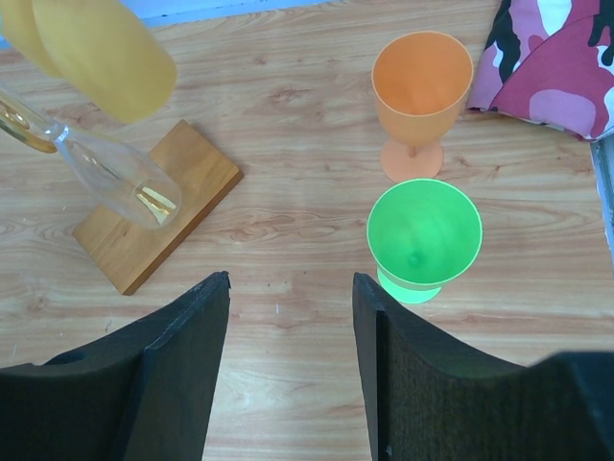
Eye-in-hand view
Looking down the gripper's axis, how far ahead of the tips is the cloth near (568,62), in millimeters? 333
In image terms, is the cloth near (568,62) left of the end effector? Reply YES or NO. NO
